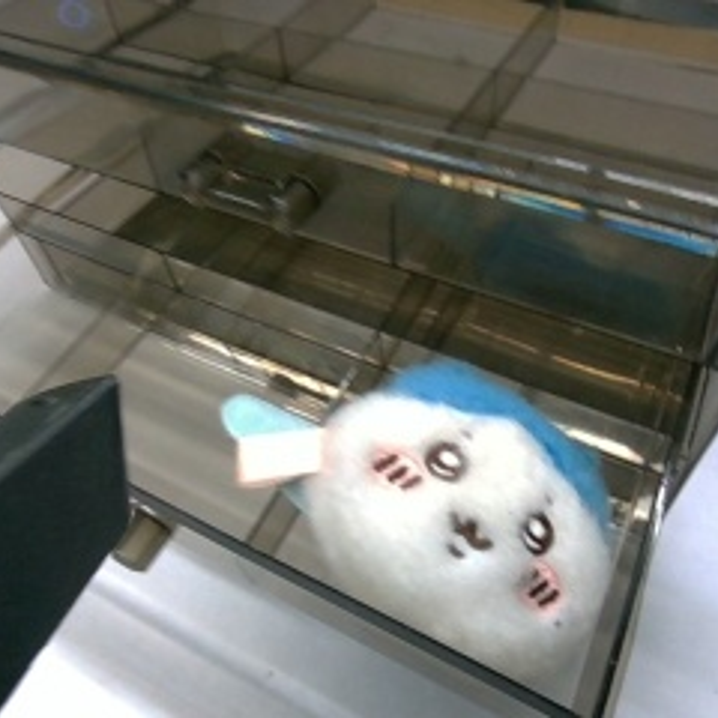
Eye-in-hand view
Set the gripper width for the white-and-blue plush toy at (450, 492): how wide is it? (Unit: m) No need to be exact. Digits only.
0.05

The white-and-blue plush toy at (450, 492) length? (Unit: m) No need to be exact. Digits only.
0.08

